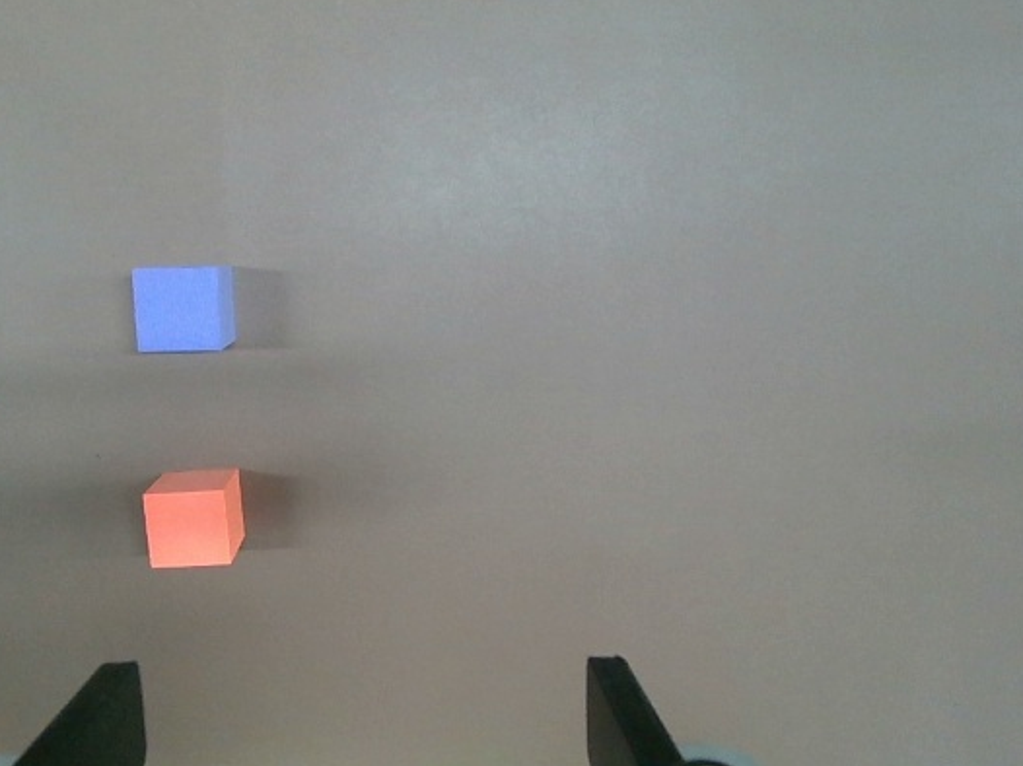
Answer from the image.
[request] The blue block at (183,306) — depth in m?
[reply] About 0.540 metres
[request] Please work out how wide the orange block at (191,510) is. (Unit: m)
[reply] About 0.071 metres
[request] Not the length, the width: how wide is the blue block at (183,306) in m?
[reply] About 0.068 metres
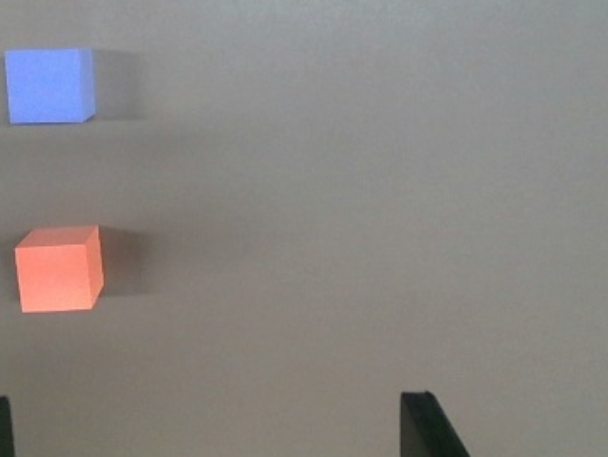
[request] The blue block at (51,82) — depth in m?
[reply] About 0.539 metres
